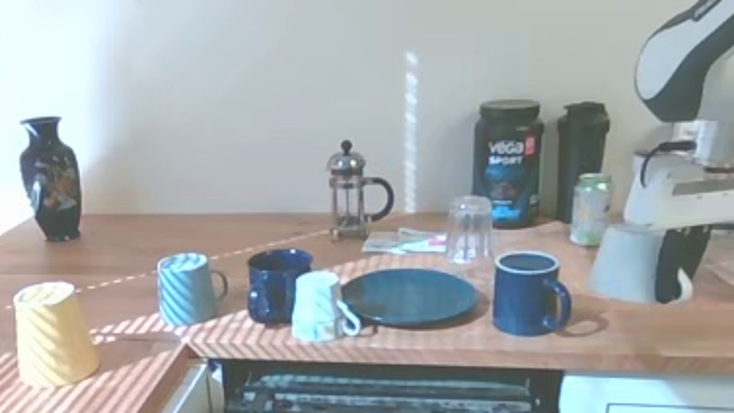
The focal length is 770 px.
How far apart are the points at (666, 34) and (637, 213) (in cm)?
19.8
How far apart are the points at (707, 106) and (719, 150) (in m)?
0.121
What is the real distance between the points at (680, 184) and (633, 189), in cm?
5.0
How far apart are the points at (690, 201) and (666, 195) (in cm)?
4.2
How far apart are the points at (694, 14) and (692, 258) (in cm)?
32.0
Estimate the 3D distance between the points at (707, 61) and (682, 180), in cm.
18.4
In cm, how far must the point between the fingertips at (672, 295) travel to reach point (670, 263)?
4.6
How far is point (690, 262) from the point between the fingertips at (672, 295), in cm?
4.7
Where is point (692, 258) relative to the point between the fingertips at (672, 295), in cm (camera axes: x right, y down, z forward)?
0.9, -4.4, -2.7
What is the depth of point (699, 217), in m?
0.885
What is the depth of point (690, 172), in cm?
85.1
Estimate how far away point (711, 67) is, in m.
0.705
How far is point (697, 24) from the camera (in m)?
0.698
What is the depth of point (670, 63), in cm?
72.9
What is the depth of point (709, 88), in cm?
72.5
